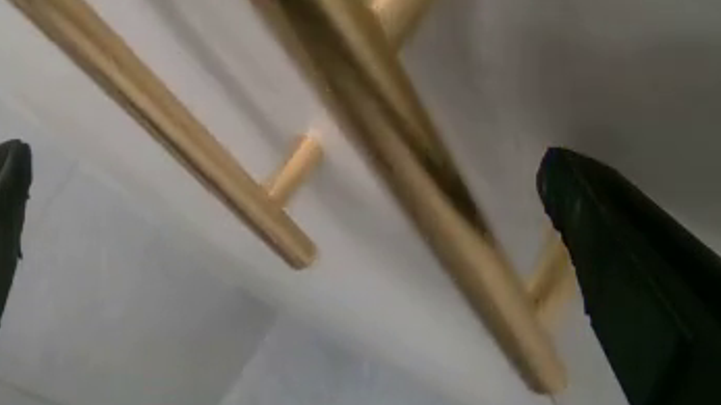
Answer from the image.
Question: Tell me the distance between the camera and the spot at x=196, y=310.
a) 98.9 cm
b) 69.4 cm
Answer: b

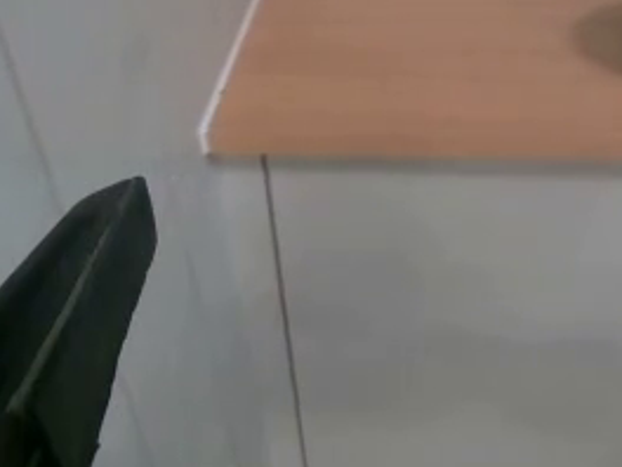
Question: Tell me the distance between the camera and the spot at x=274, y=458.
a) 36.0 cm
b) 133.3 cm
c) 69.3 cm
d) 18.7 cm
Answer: c

